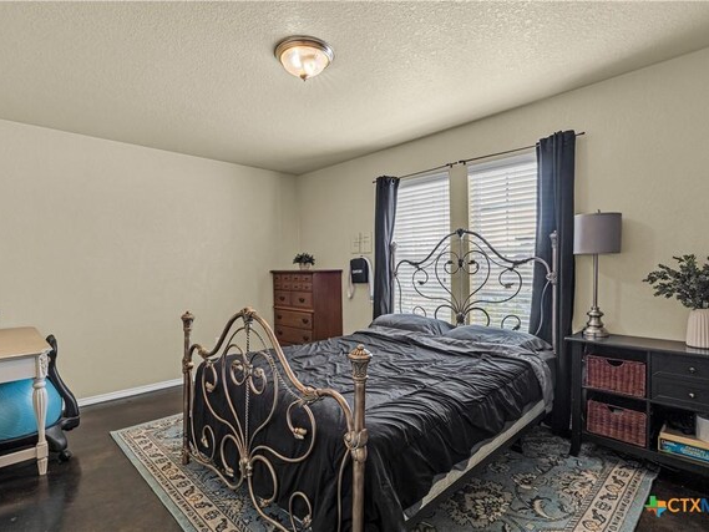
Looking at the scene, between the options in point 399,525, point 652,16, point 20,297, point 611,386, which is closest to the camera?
point 399,525

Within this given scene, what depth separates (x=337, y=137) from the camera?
13.3 feet

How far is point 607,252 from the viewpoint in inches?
103

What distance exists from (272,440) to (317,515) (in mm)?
472

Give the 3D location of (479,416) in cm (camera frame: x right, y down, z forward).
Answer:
(65, 79, 205)

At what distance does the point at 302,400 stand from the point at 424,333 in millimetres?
1918

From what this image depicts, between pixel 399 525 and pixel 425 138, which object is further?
pixel 425 138

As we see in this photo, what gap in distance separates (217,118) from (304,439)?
2.90 m

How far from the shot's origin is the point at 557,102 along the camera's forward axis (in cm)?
311

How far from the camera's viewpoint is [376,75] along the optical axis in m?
2.71

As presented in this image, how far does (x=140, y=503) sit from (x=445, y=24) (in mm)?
3194

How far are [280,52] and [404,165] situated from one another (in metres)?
2.19

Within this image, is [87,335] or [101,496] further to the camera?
[87,335]

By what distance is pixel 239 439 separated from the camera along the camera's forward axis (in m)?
2.12

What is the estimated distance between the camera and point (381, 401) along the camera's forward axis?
1949 mm

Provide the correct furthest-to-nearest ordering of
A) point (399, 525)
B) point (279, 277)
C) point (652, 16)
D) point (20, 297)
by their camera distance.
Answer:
point (279, 277) → point (20, 297) → point (652, 16) → point (399, 525)

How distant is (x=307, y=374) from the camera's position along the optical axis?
96.5 inches

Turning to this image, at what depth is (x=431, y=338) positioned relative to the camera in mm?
3245

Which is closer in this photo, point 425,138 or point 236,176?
point 425,138

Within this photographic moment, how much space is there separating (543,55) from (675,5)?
0.65 m

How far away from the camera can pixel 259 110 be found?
10.8ft

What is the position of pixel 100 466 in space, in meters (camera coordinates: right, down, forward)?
(-1.73, 1.37, 2.65)

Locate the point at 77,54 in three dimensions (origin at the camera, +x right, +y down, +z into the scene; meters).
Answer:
(-1.68, -1.29, 2.37)
